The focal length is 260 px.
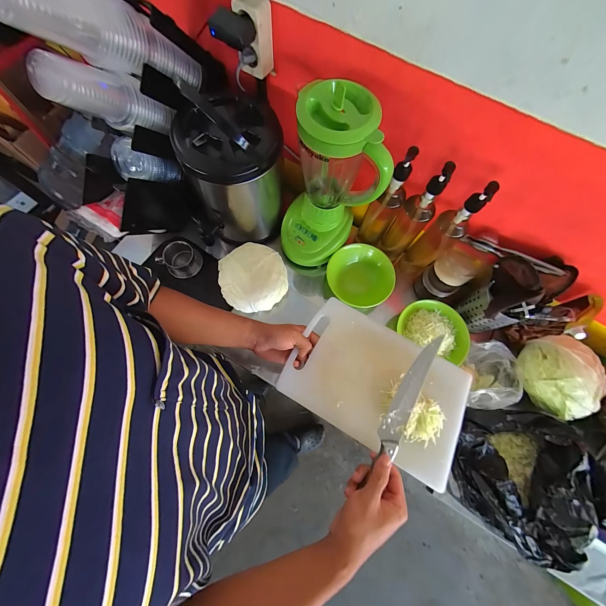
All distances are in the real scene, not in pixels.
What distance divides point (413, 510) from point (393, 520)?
3.914 feet

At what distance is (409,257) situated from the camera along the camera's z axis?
0.714 meters

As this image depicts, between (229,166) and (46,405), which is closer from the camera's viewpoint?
(46,405)

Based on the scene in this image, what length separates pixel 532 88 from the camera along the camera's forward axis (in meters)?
0.371

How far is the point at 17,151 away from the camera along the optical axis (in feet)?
2.601

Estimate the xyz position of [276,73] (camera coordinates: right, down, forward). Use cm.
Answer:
(-5.3, -46.2, 52.9)

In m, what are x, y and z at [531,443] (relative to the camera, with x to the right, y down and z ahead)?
(0.514, 0.315, 0.592)

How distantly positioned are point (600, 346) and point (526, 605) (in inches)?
49.87

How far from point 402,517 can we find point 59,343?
437 mm

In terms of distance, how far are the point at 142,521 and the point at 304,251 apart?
58.6 cm

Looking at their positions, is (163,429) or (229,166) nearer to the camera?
(163,429)

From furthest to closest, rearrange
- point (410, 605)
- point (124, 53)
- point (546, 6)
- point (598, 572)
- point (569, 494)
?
point (410, 605) > point (598, 572) > point (569, 494) > point (124, 53) > point (546, 6)

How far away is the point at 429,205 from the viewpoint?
0.533 meters

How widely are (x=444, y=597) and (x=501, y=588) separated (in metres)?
0.279

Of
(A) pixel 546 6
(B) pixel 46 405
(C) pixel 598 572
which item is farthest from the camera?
(C) pixel 598 572

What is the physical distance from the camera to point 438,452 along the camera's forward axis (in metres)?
0.423

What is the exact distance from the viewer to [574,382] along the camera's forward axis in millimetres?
555

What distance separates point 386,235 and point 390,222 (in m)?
0.055

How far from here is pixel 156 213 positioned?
2.483 ft

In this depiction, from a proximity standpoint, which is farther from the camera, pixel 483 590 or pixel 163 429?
pixel 483 590

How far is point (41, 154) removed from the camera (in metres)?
0.786

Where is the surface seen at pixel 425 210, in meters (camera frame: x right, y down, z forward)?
(0.251, -0.190, 0.540)

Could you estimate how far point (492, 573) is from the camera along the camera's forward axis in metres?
1.160
